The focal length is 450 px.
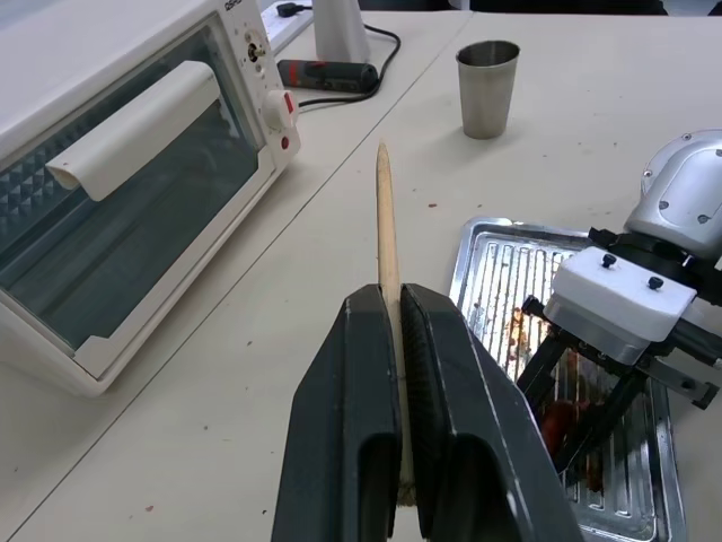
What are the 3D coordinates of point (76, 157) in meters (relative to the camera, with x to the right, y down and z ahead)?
(-0.160, -0.067, 0.253)

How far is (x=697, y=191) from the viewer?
0.680ft

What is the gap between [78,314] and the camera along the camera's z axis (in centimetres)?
29.1

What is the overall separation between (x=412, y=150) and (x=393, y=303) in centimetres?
42.2

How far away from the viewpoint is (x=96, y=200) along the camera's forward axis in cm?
26.5

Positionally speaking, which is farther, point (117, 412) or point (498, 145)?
point (498, 145)

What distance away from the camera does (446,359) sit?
0.068m

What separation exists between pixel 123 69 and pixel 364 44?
1.473ft

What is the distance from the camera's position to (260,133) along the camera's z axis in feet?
1.360

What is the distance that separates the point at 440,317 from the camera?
7.6 cm

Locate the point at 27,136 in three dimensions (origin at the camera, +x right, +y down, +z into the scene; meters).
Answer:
(-0.182, -0.077, 0.245)

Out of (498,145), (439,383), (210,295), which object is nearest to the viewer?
(439,383)

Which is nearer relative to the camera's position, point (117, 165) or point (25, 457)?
point (117, 165)

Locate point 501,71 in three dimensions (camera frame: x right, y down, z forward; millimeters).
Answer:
(146, -198, 425)

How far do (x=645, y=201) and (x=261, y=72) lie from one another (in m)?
0.326

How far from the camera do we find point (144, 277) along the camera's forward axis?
328 mm

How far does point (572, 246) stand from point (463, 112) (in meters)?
0.208

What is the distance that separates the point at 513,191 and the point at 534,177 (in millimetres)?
29

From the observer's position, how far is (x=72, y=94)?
26.3 centimetres

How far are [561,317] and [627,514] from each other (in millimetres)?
117

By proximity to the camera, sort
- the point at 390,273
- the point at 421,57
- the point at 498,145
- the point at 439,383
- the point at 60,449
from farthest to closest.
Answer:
the point at 421,57 > the point at 498,145 > the point at 60,449 > the point at 390,273 > the point at 439,383

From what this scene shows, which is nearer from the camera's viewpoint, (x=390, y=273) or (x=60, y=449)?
(x=390, y=273)

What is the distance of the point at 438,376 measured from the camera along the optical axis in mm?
66
